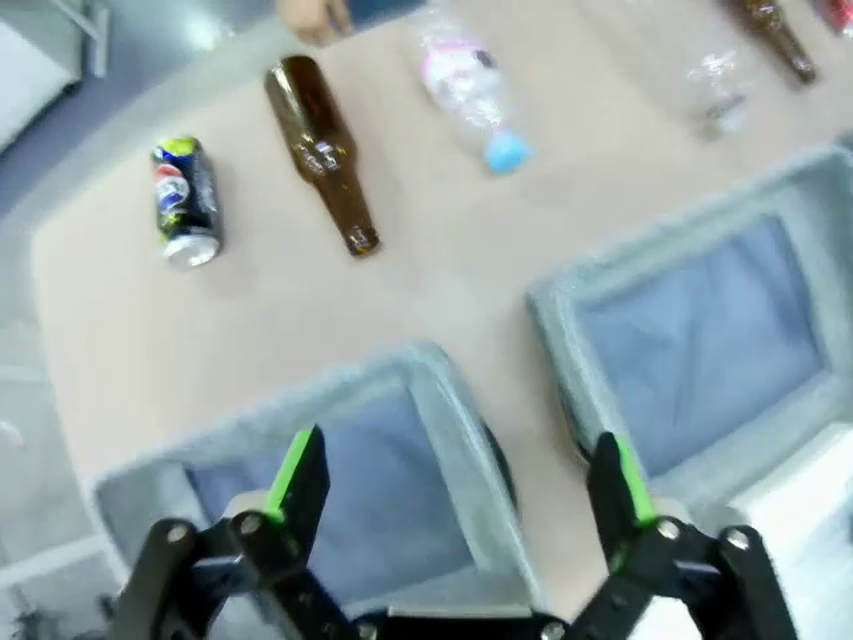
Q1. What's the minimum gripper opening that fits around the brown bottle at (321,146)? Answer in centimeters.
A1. about 4.9 cm

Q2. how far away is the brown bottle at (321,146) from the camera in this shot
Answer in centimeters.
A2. about 35.7 cm

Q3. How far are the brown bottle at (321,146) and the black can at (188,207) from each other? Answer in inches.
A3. about 5.1 in

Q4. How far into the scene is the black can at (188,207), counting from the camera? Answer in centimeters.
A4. about 37.2 cm

